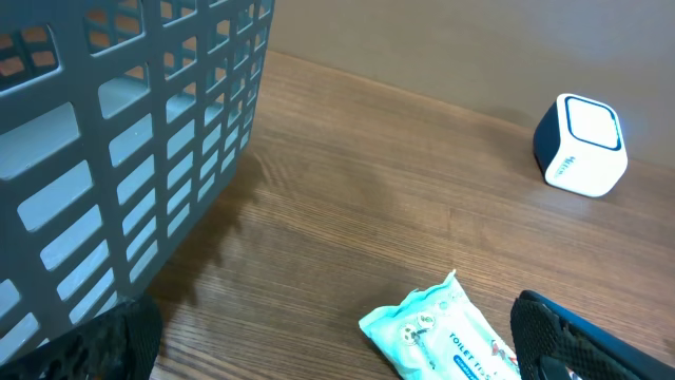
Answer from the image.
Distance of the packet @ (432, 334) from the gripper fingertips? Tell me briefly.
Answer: The distance from the fingertips to the packet @ (432, 334) is 15.3 cm.
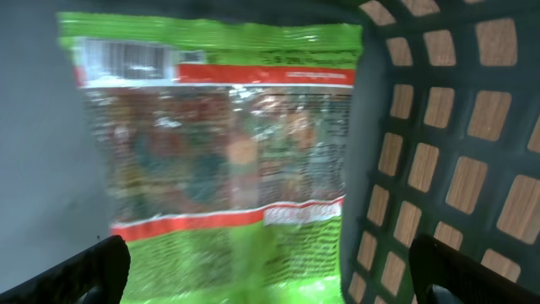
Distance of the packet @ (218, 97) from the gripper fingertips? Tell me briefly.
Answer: The distance from the fingertips to the packet @ (218, 97) is 7.0 cm.
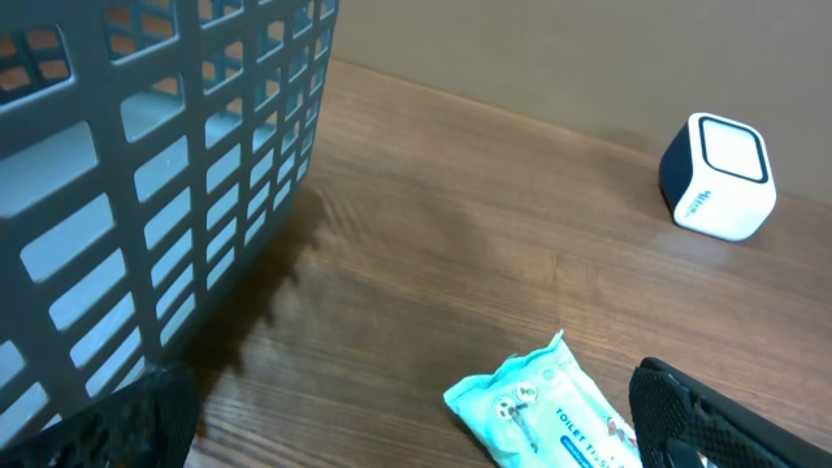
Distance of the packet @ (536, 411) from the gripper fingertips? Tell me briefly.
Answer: The distance from the fingertips to the packet @ (536, 411) is 15.2 cm.
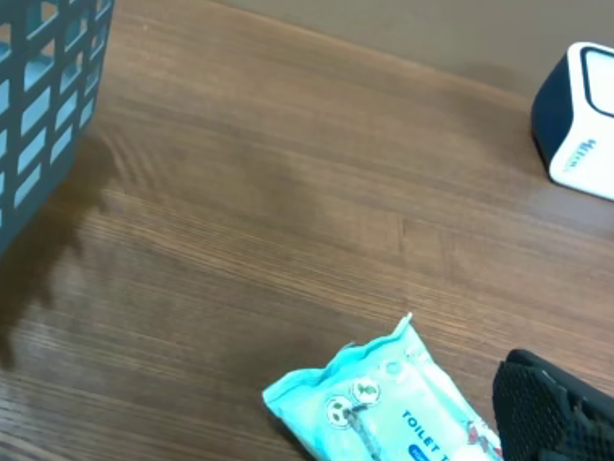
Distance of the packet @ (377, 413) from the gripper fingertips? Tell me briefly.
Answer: The distance from the fingertips to the packet @ (377, 413) is 15.1 cm.
